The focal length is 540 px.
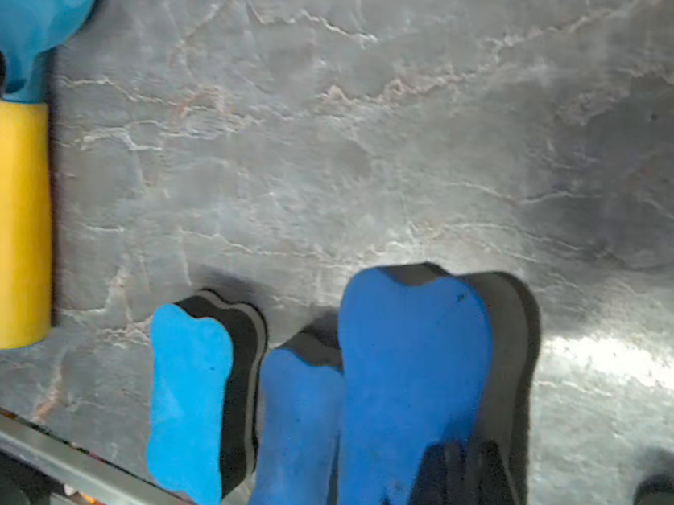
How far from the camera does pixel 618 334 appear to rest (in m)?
0.16

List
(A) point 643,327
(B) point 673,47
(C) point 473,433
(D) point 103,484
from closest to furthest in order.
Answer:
(C) point 473,433, (B) point 673,47, (A) point 643,327, (D) point 103,484

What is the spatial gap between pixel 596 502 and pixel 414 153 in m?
0.12

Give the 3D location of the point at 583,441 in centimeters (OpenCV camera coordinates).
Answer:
(8.0, 5.6, 17.0)

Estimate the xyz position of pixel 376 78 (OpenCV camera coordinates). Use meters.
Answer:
(0.014, -0.055, 0.178)

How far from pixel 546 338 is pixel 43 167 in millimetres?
220

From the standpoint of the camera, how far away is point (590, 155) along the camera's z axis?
0.485 ft

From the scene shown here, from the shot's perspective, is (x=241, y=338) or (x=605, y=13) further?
(x=241, y=338)

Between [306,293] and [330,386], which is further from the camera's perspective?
[306,293]

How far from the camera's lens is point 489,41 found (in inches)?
6.12

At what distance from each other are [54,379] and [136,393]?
5.1cm

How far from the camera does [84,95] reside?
0.25 m

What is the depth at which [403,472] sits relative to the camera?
9.9 cm

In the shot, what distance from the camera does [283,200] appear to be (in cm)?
20.9

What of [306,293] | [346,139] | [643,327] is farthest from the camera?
[306,293]

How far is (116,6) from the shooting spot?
229 mm

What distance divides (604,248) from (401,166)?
0.07 meters

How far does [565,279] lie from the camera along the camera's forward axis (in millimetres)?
161

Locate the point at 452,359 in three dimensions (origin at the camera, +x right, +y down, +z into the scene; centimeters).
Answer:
(2.0, 1.7, 9.4)

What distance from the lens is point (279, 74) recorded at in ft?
0.65

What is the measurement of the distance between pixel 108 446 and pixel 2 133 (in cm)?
13.7

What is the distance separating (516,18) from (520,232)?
6.2 centimetres

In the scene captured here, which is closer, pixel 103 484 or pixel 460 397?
pixel 460 397
